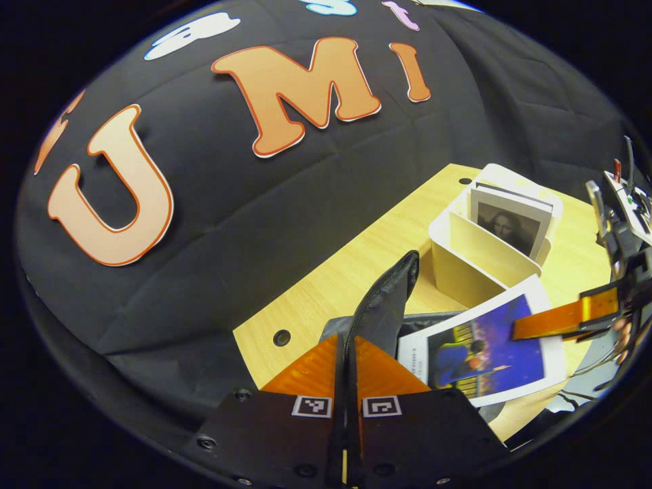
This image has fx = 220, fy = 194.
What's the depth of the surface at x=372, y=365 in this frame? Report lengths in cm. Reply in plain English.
Estimated at 9.4 cm.
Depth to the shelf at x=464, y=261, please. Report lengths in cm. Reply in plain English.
Its depth is about 33.2 cm.
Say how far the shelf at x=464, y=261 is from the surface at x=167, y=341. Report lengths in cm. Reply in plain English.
I'd say 83.2 cm.
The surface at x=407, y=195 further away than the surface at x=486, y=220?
Yes
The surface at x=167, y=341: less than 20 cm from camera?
No
